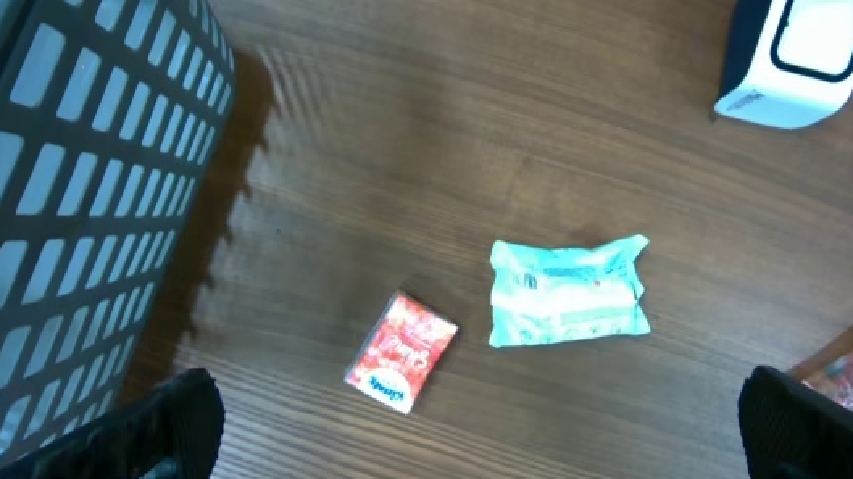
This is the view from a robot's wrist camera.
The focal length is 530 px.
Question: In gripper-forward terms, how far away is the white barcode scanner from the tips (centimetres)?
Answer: Approx. 34.2 cm.

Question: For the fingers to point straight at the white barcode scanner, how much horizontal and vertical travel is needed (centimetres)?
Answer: Correction is 24.3 cm right and 4.3 cm up.

